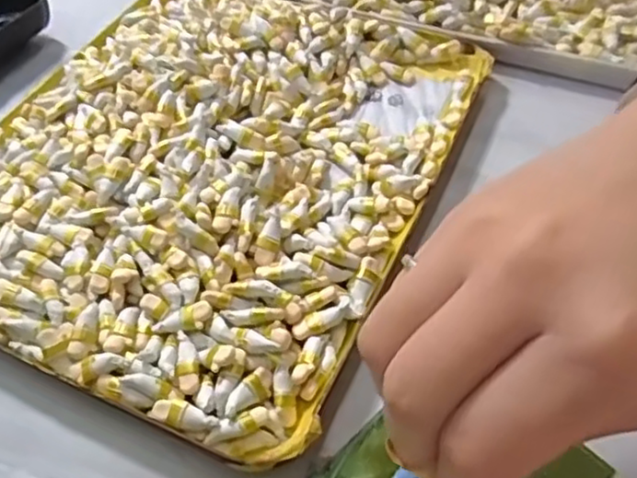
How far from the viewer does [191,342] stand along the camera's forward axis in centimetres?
22.9

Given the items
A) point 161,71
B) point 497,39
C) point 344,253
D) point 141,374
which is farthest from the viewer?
point 497,39

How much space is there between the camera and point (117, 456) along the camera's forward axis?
218 mm

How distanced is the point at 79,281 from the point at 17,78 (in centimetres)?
17.1

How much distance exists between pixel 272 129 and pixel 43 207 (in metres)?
0.107

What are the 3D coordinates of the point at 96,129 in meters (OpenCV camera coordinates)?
(-0.098, -0.049, 0.284)

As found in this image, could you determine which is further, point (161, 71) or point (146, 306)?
point (161, 71)

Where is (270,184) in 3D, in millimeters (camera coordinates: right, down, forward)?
(-20, -23, 274)

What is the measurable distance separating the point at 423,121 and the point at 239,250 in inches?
4.62

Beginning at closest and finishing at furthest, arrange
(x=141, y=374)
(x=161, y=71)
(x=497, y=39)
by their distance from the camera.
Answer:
1. (x=141, y=374)
2. (x=161, y=71)
3. (x=497, y=39)

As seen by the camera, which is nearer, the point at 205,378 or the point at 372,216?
the point at 205,378

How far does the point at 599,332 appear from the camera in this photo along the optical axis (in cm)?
13.9

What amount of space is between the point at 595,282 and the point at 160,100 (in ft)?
0.689

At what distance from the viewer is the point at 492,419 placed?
149 millimetres

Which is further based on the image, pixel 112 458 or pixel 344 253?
pixel 344 253

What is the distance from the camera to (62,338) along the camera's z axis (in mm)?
228

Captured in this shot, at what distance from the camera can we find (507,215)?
0.163 m

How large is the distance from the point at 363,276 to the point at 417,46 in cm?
15.5

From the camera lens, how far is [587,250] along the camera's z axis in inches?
5.80

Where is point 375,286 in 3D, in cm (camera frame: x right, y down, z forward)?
(2.0, 1.7, 24.7)

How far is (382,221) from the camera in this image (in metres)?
0.274

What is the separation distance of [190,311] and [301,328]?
0.040m

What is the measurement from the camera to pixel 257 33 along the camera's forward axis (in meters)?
0.331
